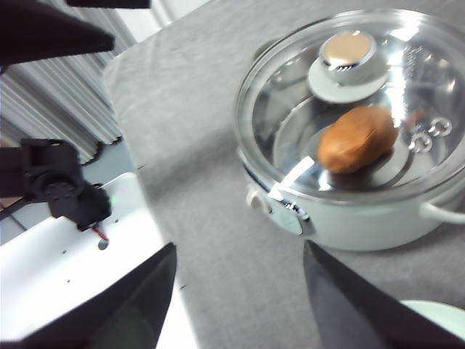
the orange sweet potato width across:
2.4 in.
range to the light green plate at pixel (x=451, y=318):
12.0 in.
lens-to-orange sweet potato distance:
13.3 in.
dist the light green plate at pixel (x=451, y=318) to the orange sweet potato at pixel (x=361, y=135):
7.5 in.
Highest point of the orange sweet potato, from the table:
4.0 in.
